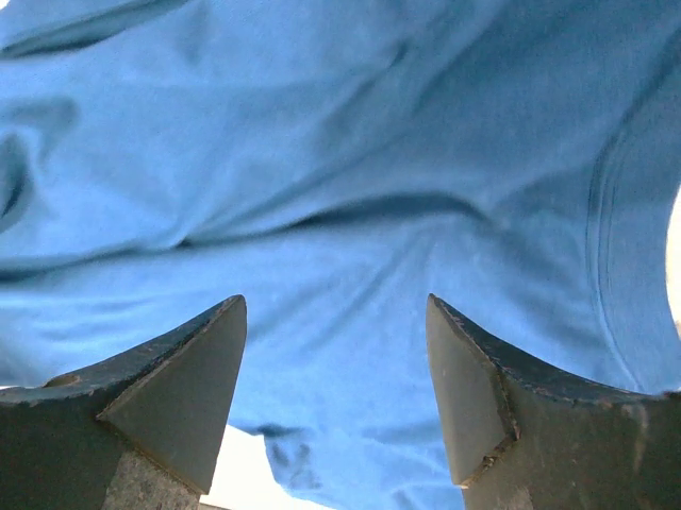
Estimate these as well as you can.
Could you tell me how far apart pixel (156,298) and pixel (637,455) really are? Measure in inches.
around 11.1 inches
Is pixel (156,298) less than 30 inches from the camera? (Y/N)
Y
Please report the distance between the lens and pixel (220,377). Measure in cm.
around 11.9 centimeters
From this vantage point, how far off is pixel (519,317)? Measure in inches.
around 7.6 inches
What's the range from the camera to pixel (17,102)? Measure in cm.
around 20.6 centimeters
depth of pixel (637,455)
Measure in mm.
around 43 millimeters
